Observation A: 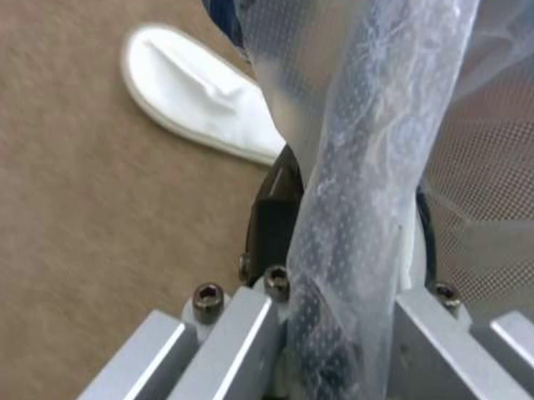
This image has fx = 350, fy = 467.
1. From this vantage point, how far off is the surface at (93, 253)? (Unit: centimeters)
39.0 cm.
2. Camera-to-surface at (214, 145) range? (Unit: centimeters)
45.4 cm.
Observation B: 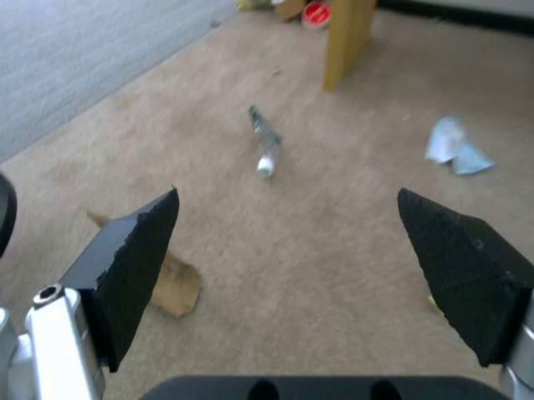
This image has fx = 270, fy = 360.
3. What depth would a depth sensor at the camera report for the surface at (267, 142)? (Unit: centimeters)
59.8 cm.
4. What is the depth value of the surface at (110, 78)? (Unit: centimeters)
88.6 cm.
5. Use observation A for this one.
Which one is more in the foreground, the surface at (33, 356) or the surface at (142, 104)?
The surface at (33, 356).
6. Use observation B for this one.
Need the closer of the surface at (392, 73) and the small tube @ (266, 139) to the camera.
The small tube @ (266, 139).
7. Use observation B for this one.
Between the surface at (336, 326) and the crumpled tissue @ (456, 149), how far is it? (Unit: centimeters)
42.5 cm.
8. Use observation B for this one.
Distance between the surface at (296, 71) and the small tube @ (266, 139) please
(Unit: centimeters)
35.5 cm.
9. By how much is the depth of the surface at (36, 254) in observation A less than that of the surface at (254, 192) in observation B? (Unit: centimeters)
18.2 cm.
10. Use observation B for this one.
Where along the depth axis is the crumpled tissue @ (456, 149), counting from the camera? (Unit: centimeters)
57.7 cm.
